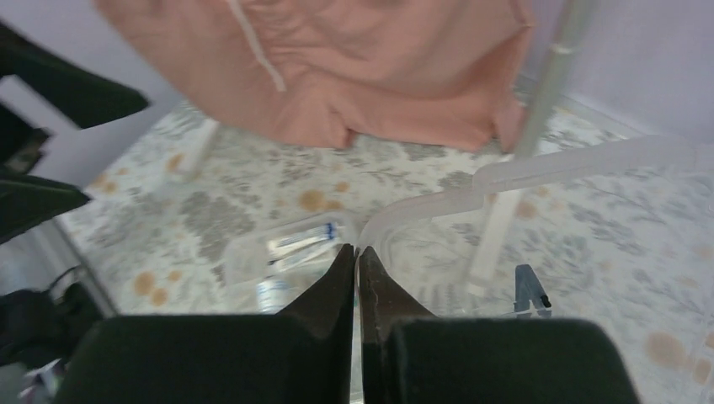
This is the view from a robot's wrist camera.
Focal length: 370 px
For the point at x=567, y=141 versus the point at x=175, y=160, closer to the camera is the point at x=567, y=141.
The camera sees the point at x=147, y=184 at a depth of 0.667 meters.
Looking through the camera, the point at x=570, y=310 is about 0.455 meters away.
